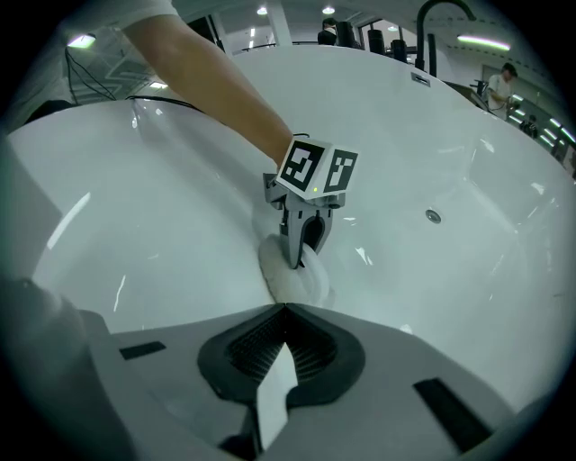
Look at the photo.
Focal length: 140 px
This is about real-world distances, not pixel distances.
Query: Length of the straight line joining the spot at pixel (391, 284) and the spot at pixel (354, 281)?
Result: about 4.5 inches
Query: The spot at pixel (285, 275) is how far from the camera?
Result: about 9.3 inches
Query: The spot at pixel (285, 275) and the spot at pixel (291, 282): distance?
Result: about 0.6 inches
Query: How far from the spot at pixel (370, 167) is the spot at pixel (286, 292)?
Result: about 15.0 inches
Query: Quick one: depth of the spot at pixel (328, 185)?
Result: about 5.9 inches
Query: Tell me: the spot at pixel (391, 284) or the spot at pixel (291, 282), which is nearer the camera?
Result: the spot at pixel (291, 282)
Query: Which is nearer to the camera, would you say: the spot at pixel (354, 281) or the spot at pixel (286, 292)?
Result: the spot at pixel (286, 292)
